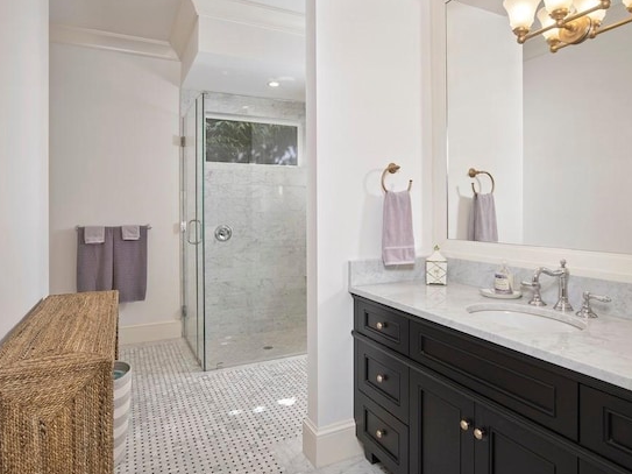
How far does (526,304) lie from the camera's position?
1658 millimetres

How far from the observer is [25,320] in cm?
167

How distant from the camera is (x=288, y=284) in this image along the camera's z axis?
12.3 ft

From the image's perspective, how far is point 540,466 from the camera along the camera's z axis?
1.12 m

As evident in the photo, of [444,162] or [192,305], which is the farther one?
[192,305]

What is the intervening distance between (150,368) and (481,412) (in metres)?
2.61

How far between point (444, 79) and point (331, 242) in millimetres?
1098

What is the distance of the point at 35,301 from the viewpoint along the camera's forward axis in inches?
76.3

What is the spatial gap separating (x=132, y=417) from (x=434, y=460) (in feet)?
5.84

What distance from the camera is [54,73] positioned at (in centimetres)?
334

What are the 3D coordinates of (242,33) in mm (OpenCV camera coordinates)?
(-542, -1509, 2950)

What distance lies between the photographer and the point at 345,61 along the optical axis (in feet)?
6.52

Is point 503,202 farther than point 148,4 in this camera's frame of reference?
No

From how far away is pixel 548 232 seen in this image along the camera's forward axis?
5.58 feet

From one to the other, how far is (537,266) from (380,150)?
93 centimetres

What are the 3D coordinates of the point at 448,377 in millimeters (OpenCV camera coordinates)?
(475, 503, 1442)

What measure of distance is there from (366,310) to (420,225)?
64cm

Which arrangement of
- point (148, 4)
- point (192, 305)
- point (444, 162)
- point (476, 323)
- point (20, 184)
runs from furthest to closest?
1. point (192, 305)
2. point (148, 4)
3. point (444, 162)
4. point (20, 184)
5. point (476, 323)

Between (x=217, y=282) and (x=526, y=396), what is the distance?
271 centimetres

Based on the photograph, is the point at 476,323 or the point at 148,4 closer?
the point at 476,323

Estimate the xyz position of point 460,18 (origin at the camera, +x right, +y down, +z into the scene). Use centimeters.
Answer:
(76, -115, 209)

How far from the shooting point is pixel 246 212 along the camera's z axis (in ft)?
11.9

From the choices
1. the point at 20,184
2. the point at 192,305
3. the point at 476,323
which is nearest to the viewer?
the point at 476,323
